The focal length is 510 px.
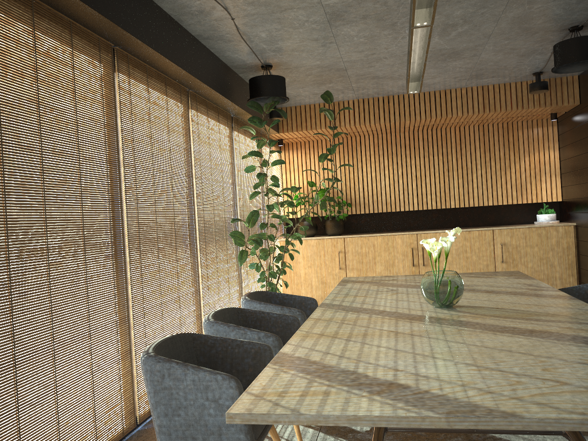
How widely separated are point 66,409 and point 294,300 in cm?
229

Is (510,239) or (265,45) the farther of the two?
(510,239)

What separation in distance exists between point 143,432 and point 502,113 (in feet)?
22.4

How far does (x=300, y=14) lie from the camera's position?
4.71m

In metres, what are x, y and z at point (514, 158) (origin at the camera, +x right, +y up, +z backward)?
(3.91, 1.11, -9.05)

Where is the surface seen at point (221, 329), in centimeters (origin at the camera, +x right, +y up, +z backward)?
(-51, -76, -354)

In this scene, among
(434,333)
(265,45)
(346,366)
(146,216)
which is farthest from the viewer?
(265,45)

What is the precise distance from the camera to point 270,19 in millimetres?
4804

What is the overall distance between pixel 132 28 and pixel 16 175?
158 cm

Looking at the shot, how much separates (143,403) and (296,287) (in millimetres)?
5063

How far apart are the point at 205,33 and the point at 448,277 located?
132 inches

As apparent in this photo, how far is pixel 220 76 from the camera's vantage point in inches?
228

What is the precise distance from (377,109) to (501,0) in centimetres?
356

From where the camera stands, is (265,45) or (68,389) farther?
(265,45)

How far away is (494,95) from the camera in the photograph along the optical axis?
791 centimetres

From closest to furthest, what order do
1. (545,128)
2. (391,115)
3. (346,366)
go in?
(346,366) → (391,115) → (545,128)

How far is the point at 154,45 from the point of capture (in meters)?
4.22

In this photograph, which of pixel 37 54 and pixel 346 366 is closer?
pixel 346 366

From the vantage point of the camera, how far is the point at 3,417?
2730 millimetres

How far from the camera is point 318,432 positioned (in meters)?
3.81

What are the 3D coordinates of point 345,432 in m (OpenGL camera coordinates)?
(0.38, -1.57, -3.77)

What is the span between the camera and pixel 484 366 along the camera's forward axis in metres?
2.15

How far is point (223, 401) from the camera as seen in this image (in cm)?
257
